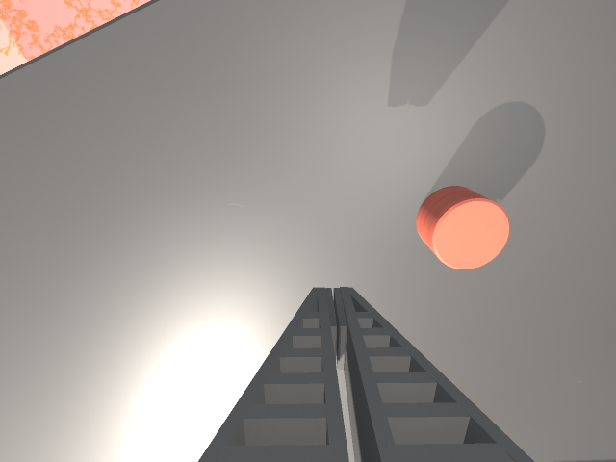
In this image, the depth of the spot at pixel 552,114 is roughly 15.0 centimetres.
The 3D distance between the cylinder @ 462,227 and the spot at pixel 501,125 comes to 5.4 centimetres.
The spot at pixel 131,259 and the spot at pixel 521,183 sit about 20.6 centimetres from each other.
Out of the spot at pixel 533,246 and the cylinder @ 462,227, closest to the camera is the cylinder @ 462,227.
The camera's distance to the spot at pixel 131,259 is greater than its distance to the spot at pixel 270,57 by 3.4 centimetres.
